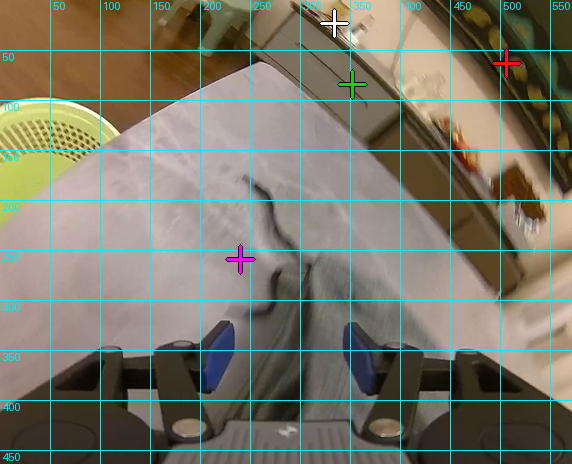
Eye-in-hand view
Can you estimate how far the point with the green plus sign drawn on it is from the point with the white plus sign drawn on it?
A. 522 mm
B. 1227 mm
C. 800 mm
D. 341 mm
D. 341 mm
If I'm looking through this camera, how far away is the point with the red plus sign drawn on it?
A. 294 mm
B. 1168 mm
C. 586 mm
B. 1168 mm
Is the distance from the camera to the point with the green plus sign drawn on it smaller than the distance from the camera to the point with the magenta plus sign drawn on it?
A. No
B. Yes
A. No
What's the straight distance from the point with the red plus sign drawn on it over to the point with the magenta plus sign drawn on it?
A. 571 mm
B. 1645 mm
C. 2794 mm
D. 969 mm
B. 1645 mm
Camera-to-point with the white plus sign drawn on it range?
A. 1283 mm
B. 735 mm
A. 1283 mm
